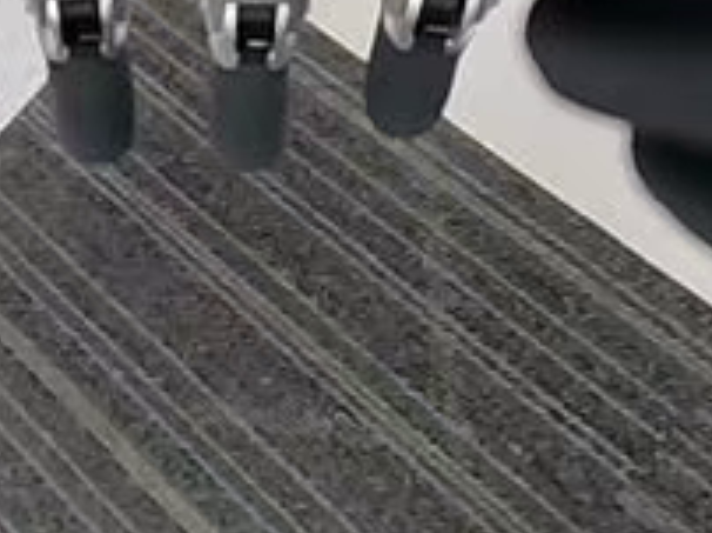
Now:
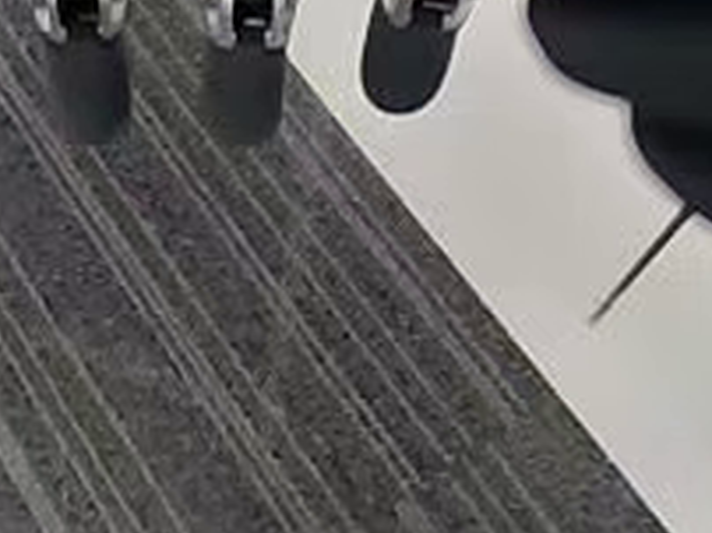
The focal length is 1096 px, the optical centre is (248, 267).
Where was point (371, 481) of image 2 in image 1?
[584, 479]
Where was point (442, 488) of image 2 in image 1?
[662, 468]
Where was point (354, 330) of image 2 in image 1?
[520, 326]
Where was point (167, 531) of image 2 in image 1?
out of view
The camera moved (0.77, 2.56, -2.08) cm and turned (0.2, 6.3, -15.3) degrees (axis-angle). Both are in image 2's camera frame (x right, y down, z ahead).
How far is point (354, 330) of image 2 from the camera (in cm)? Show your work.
In image 1: (520, 326)
Lens distortion: small
Without the rotation = (520, 326) rotated by (-0.2, -6.3, 15.3) degrees = (371, 381)
Shift in y = 381 - 330 = 51 px
Pixels from centre = 381 - 267 = 114 px
Depth = (focal length · move down - pixels from centre · move ahead) / shift = (1096 · 2.56 - 114 · (-2.08)) / 51 = (2805.76 - (-237.12)) / 51 = 3042.88 / 51 = 59.7 cm
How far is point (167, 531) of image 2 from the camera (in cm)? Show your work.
In image 1: out of view, so can't triangulate
Depth by eye ≈ 58.4 cm
